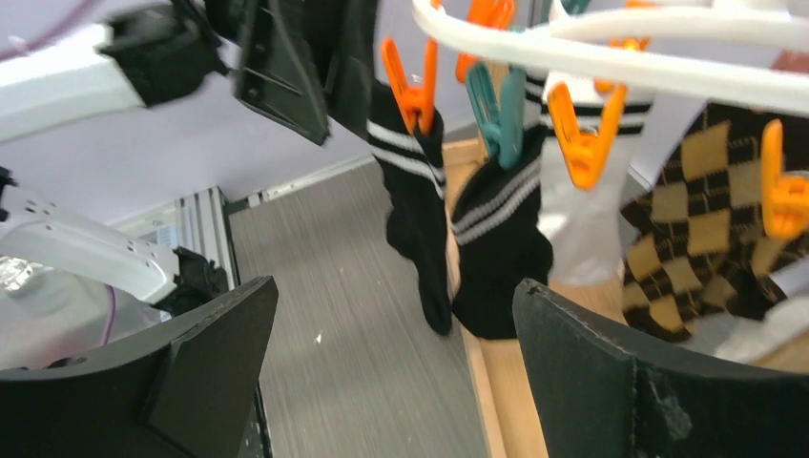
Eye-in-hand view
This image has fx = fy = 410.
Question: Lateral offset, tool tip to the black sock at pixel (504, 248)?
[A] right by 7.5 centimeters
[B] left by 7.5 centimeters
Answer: A

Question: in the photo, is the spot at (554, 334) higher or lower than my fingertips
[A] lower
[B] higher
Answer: A

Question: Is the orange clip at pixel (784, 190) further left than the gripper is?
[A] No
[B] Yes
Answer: A

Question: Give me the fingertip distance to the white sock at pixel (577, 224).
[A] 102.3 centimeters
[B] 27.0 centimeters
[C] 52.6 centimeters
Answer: B

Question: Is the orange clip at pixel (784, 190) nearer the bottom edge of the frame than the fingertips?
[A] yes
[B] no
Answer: B

